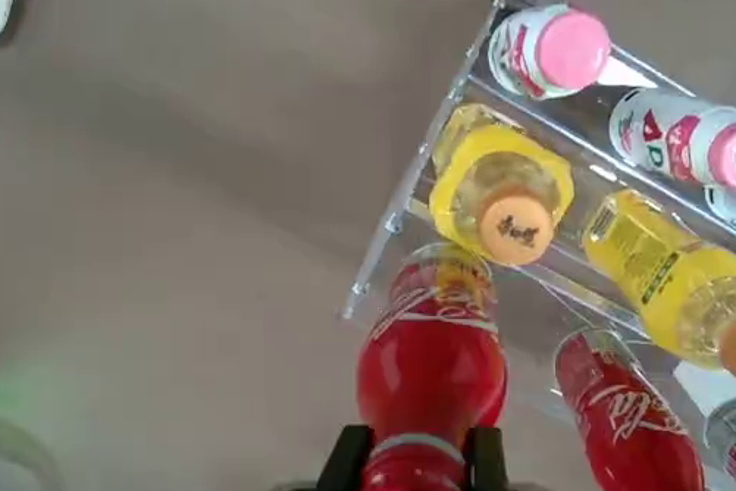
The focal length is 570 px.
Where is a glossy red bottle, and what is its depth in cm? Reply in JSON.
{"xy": [429, 375], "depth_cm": 15.9}
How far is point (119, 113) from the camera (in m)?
0.501
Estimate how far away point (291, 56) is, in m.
0.487
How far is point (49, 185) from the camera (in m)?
0.522
